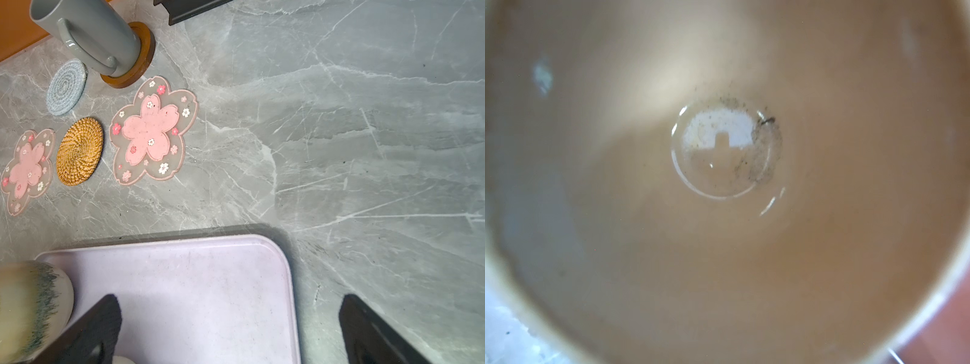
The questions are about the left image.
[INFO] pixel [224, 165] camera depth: 278mm
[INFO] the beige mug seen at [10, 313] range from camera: 233mm
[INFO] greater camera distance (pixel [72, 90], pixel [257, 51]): Pixel [72, 90]
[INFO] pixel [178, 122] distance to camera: 313mm
